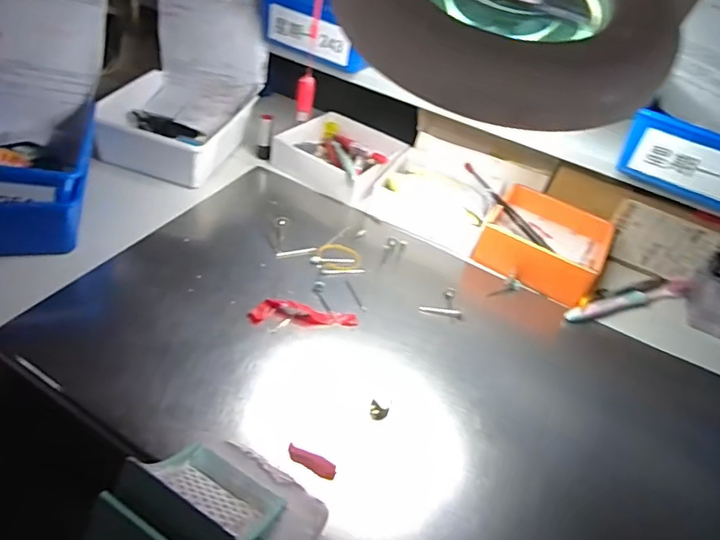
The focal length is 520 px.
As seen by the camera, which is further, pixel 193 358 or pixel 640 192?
pixel 640 192

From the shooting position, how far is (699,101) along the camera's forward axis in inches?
22.16

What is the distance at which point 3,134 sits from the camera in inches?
20.16

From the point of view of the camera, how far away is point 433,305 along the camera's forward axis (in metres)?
0.518

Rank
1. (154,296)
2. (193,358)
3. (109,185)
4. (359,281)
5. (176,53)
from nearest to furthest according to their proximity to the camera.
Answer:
1. (193,358)
2. (154,296)
3. (359,281)
4. (109,185)
5. (176,53)

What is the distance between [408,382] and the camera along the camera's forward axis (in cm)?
45.8

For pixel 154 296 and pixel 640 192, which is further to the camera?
pixel 640 192

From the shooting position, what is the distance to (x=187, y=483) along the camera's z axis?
31.4cm

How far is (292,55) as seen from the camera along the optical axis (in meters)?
0.622

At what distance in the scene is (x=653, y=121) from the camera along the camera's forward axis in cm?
47.6

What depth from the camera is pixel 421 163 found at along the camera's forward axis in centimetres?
69.5

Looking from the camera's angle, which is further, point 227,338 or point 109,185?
point 109,185

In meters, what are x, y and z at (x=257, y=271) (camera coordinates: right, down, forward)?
(-0.102, 0.001, 0.503)

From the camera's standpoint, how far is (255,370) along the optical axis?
1.391 feet

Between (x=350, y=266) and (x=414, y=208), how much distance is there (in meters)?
0.122

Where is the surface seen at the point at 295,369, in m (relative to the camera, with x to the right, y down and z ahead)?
(-0.057, 0.083, 0.438)

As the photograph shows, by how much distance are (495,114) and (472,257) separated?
0.995 ft

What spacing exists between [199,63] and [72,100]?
19.0 centimetres

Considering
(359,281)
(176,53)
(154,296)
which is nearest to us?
(154,296)

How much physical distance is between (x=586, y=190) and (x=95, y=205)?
1.852 feet

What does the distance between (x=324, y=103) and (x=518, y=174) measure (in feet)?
0.910

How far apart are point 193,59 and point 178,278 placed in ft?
1.123

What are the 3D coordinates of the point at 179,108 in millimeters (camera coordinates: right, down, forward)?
(-249, -221, 677)
